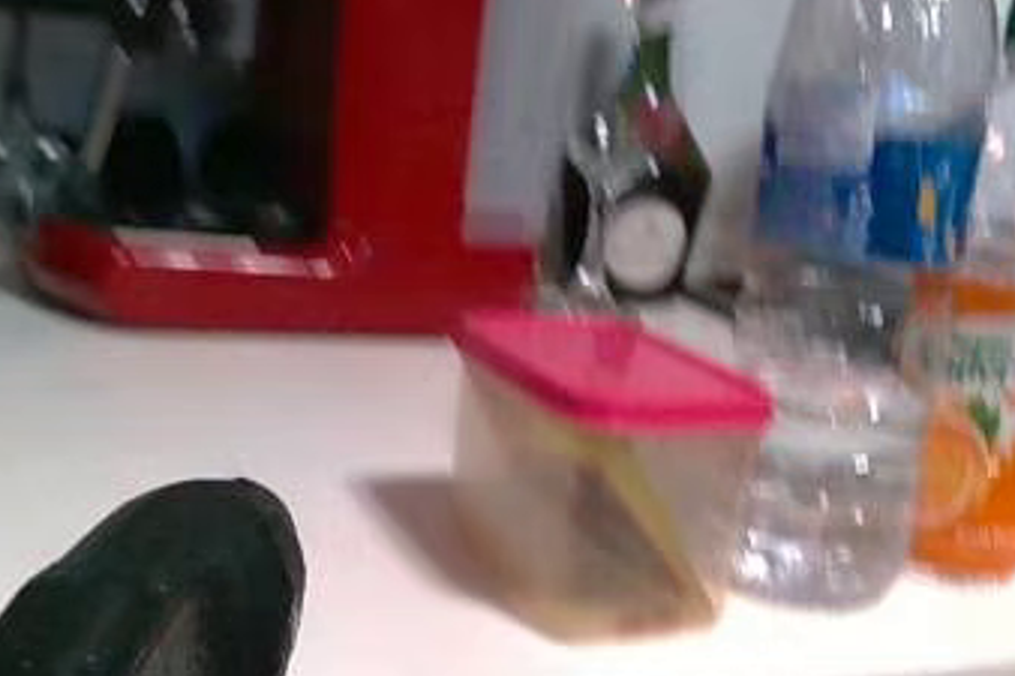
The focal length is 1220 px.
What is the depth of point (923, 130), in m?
0.342
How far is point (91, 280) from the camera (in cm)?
54.1
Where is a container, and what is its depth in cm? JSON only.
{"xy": [605, 443], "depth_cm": 30.6}
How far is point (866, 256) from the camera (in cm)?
35.1
